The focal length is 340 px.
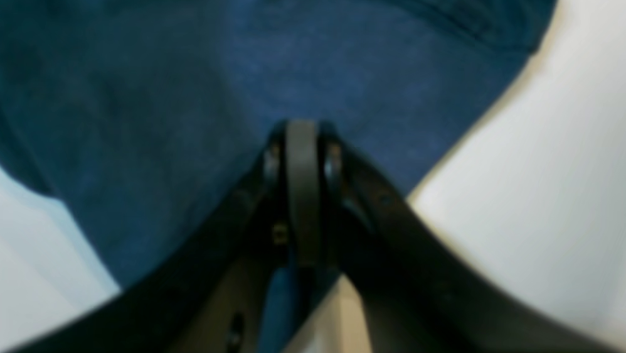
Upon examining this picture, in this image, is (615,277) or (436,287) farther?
(615,277)

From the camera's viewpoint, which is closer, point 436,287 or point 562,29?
point 436,287

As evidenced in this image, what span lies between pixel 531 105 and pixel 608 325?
83 millimetres

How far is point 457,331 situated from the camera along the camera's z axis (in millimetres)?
50

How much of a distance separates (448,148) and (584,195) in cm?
5.4

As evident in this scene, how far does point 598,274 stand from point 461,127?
0.073 meters

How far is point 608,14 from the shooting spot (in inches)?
5.04

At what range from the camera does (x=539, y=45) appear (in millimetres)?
123

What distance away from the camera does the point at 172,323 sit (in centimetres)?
5.1

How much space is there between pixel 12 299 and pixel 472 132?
0.157m

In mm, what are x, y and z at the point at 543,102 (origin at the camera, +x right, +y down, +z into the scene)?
(83, -27, 122)

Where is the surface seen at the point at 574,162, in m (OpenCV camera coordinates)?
(0.094, -0.005, 0.123)

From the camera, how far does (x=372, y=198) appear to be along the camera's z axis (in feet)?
0.267

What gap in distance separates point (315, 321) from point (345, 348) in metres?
0.014

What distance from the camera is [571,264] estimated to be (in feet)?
0.394

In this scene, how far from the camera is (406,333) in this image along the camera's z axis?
65 mm

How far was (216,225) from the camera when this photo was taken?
7.4cm

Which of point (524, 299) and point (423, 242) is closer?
point (423, 242)

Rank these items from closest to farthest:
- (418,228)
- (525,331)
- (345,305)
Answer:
1. (525,331)
2. (418,228)
3. (345,305)

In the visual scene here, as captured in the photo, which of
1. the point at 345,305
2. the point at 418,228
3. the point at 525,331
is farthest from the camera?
the point at 345,305

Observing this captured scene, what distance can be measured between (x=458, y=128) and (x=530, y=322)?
7.7cm

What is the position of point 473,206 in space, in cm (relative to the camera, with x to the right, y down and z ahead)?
(5.5, 1.0, 11.7)

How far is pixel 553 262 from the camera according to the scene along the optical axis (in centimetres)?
11.9
